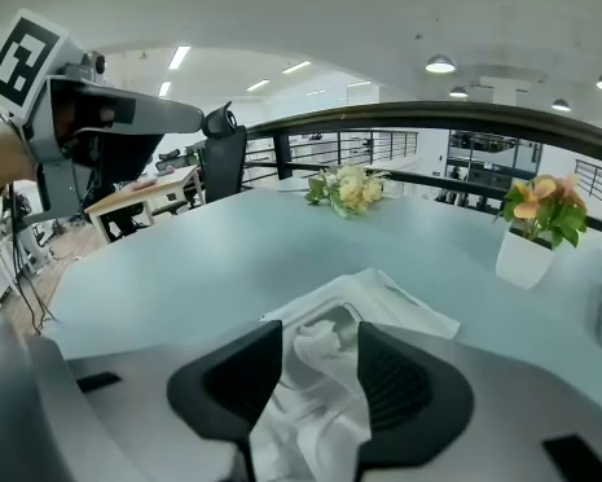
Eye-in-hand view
[request] Where along the depth axis is the pale blue table at (194, 266), counting from the camera, in cm? No need to be exact. Leave out the unit.
[reply] 29
[request] What's the distance between pixel (206, 286) and pixel (460, 219), in cm? No need to be exact. Leave out the unit.
[reply] 46
